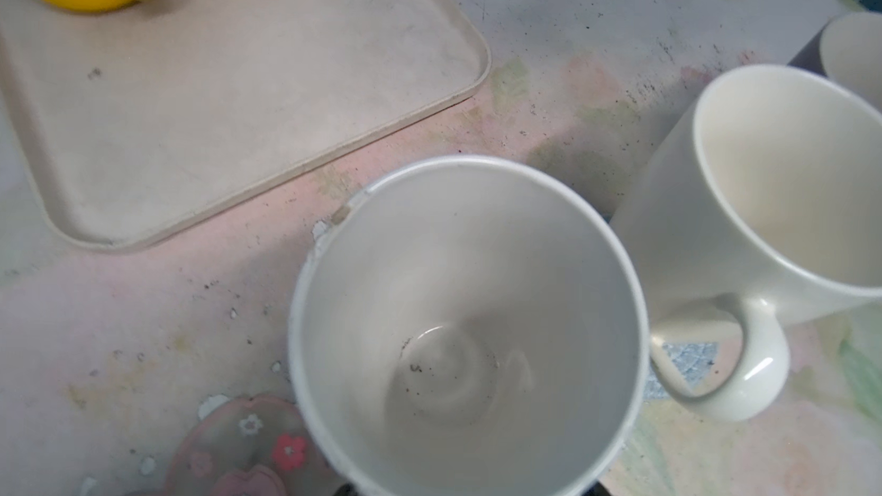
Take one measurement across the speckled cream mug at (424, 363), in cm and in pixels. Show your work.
True size ≈ 8.0 cm
Edge pixels: (306, 420), (631, 266)
Size in pixels = sqrt((631 - 306)^2 + (420 - 266)^2) = 360 px
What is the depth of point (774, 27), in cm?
31.9
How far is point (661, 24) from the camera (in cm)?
30.2
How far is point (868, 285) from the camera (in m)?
0.115
